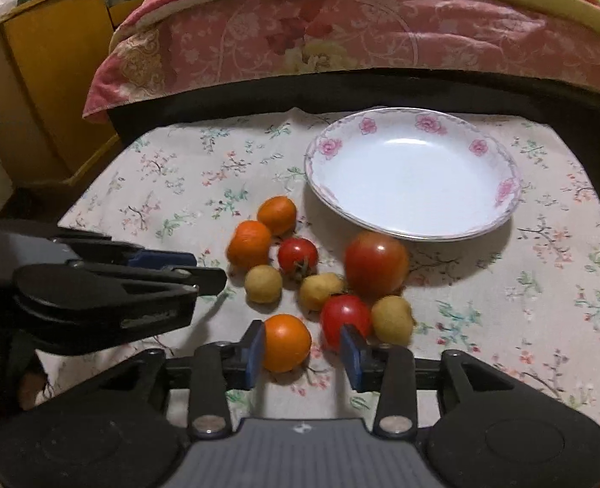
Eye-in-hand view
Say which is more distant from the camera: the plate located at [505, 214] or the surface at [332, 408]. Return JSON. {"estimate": "plate located at [505, 214]"}
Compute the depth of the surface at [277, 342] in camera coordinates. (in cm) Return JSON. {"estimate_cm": 17.6}
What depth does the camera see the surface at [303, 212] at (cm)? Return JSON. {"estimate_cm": 28.2}
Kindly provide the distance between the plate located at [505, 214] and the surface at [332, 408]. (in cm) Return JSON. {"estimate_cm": 19.1}
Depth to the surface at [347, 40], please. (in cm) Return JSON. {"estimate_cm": 30.9}
